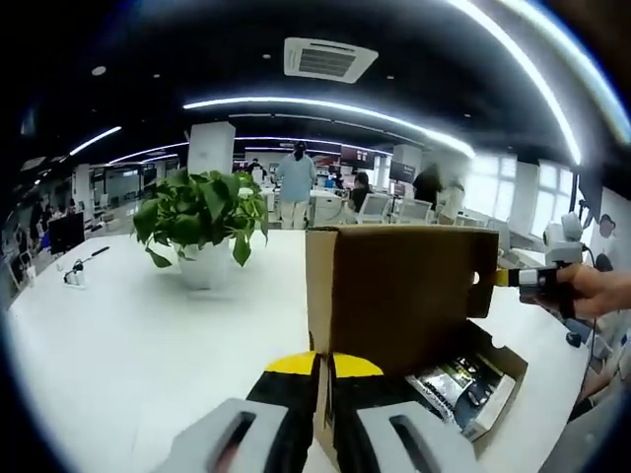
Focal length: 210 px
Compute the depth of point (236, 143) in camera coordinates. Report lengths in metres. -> Approx. 4.945 metres
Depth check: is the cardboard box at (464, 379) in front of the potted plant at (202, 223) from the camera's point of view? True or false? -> True
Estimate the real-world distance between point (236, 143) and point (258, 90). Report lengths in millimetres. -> Approx. 2654 millimetres
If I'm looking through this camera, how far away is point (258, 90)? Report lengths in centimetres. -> Approx. 269.1 centimetres
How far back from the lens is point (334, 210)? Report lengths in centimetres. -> Approx. 308.0 centimetres
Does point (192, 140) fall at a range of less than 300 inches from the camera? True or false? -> True
